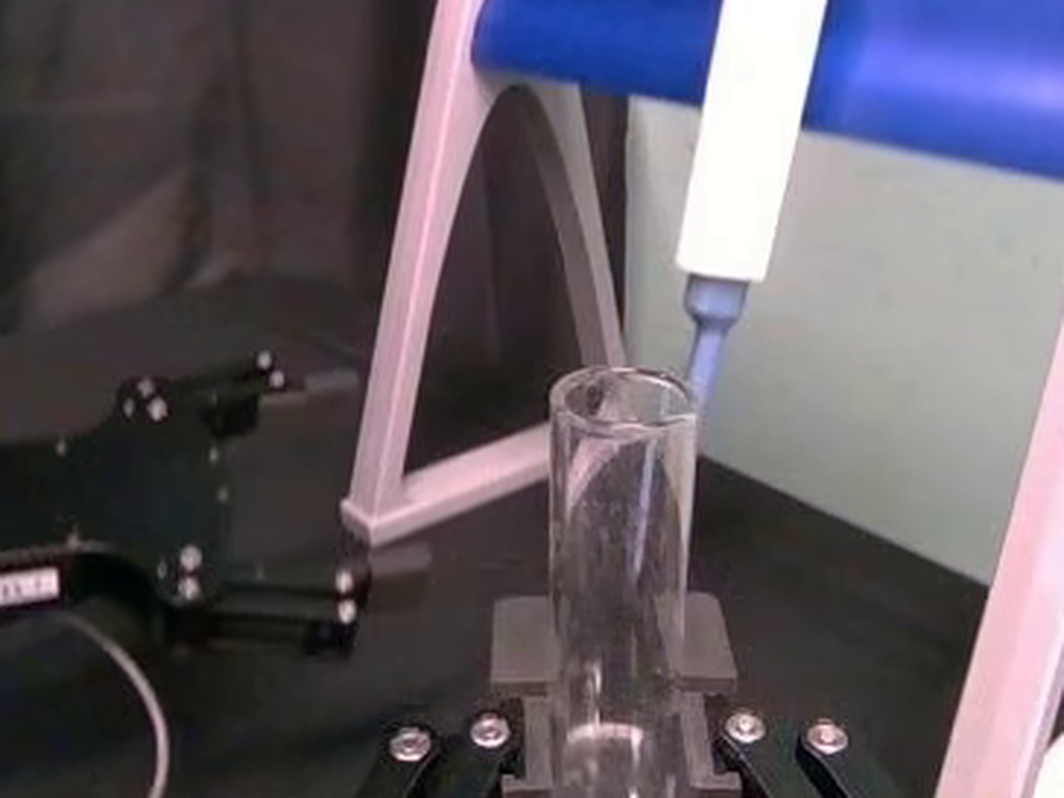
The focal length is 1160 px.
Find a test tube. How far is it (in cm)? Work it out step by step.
Position in the image: (641, 434)
Opposite edges: (553, 618), (682, 618)
Apparent size = 682 - 553 = 129 px
Real size: about 1.6 cm
Depth = focal length * real size / apparent size = 1160 * 1.6 / 129 = 14.4 cm
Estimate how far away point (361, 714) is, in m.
0.408
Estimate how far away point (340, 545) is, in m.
0.505
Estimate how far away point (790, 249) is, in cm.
86.8
